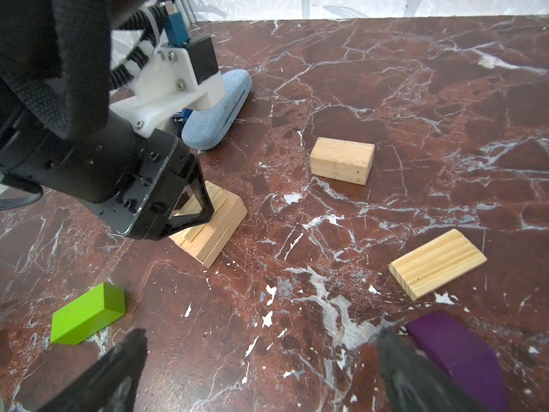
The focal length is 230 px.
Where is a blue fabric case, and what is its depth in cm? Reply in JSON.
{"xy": [207, 126], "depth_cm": 32.7}
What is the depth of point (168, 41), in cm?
16.4
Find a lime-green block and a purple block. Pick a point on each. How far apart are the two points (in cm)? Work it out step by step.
Lime-green block: pixel (99, 306), depth ≈ 23.2 cm
Purple block: pixel (456, 351), depth ≈ 14.6 cm
Difference in the image plane ≈ 28.4 cm
Depth difference = 23.2 − 14.6 = 8.6 cm
Straight-line distance = √(difference in the image plane² + depth difference²) = √(28.4² + 8.6²) = 29.7 cm
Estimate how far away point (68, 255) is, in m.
0.325
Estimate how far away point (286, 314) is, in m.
0.208
